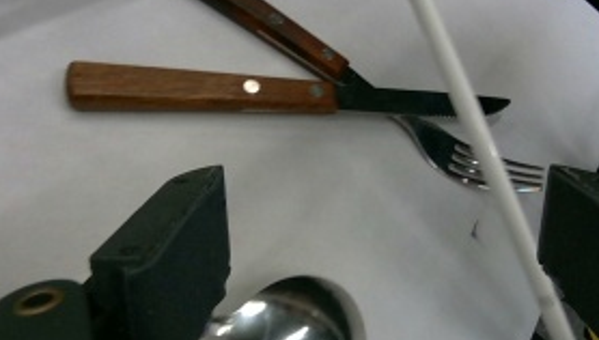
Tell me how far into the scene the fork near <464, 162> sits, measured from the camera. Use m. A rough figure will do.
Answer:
0.22 meters
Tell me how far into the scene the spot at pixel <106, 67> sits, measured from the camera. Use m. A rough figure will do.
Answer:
0.17 meters
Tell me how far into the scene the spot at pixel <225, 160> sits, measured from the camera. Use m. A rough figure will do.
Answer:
0.18 meters
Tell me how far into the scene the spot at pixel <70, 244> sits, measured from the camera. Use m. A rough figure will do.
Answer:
0.15 meters
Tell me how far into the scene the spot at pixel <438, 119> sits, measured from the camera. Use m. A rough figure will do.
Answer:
0.23 meters
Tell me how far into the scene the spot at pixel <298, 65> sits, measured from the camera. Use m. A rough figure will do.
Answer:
0.21 meters
